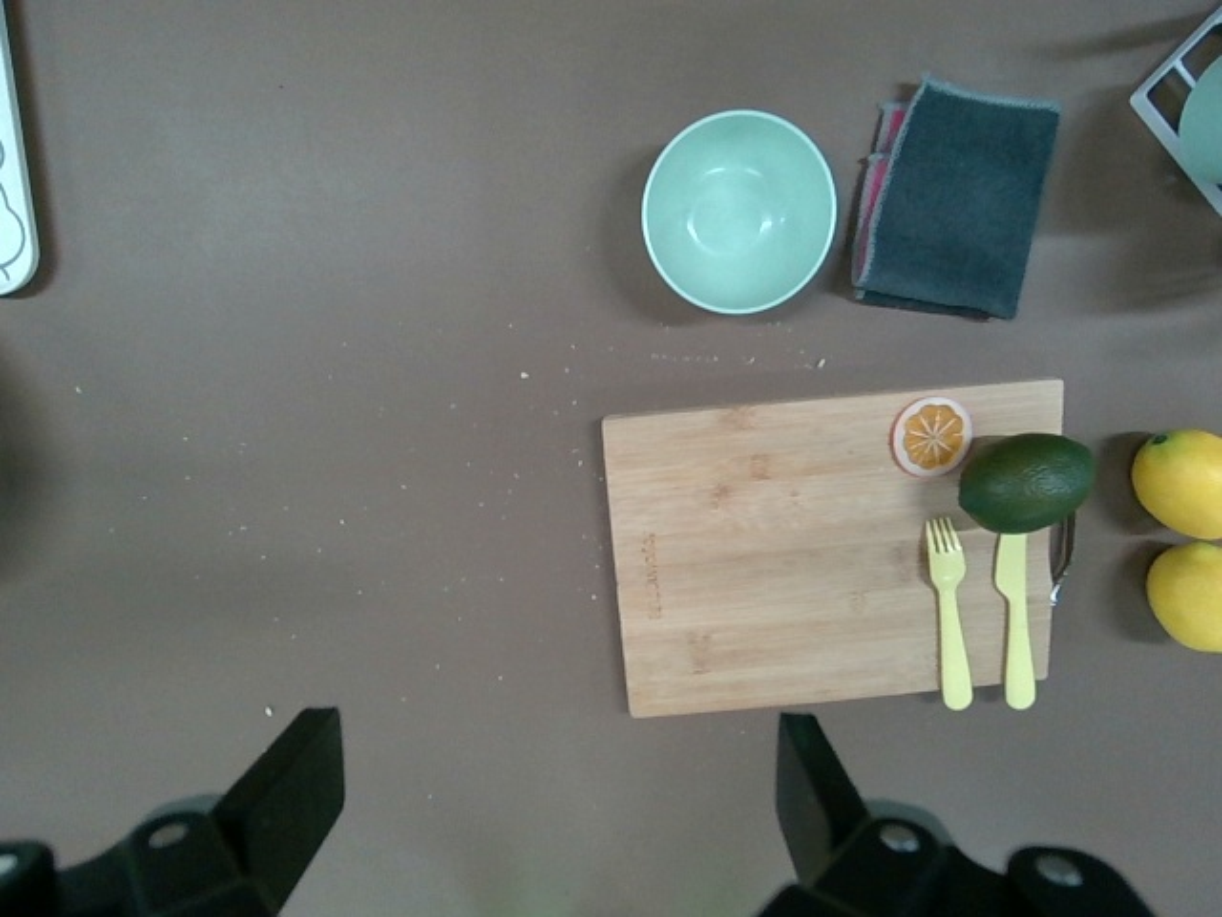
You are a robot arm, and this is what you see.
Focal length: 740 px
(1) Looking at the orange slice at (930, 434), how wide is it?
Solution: 2.2 in
